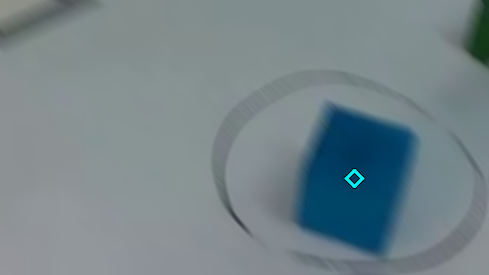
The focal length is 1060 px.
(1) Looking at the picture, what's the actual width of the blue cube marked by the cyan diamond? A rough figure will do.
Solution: 5 centimetres.
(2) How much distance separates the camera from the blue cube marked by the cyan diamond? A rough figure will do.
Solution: 54 centimetres.
